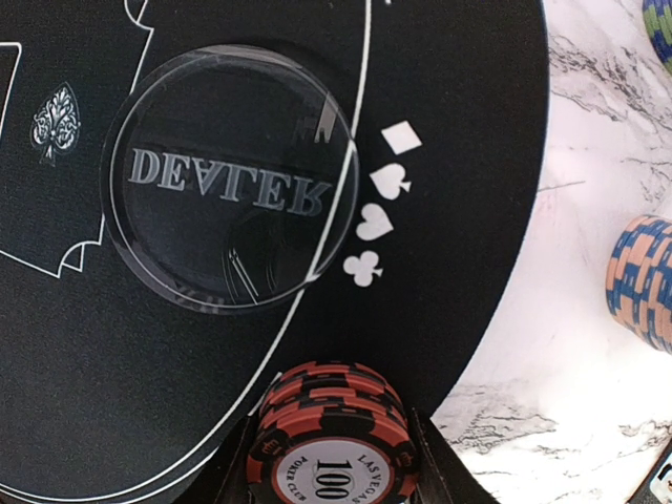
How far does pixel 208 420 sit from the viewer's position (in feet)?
0.31

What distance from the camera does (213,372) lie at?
0.300ft

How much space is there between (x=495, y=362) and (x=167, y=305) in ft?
0.31

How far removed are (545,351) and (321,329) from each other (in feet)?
0.23

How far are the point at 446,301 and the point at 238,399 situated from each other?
62 millimetres

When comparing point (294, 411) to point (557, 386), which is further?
point (557, 386)

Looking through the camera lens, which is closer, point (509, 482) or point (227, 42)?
point (227, 42)

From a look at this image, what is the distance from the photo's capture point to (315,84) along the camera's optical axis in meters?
0.07

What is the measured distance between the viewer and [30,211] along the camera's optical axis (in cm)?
8.2

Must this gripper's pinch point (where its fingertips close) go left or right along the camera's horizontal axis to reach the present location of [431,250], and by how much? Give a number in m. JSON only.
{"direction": "right", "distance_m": 0.024}

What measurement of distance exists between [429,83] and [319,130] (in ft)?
0.10

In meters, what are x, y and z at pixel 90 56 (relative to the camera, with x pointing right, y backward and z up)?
(-0.064, -0.074, 0.053)

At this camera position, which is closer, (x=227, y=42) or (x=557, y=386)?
(x=227, y=42)

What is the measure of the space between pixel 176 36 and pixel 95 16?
0.03 meters

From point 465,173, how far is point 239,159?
5.3 centimetres

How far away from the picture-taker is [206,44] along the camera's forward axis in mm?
76

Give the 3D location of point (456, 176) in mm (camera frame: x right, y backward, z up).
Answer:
(31, -83, 18)

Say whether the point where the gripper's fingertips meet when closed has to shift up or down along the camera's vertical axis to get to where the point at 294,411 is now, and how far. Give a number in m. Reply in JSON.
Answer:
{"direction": "up", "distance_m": 0.018}

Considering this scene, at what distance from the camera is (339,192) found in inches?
3.10

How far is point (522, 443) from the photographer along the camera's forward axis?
103 mm

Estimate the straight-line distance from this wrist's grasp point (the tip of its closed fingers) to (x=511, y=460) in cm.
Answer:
7.1

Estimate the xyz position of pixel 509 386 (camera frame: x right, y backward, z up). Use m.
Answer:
(0.057, -0.098, -0.043)

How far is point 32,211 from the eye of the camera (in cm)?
8.2

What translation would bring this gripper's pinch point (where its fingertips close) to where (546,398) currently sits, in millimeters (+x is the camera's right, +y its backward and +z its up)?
(73, -6, 2)

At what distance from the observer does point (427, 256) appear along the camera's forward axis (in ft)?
0.28
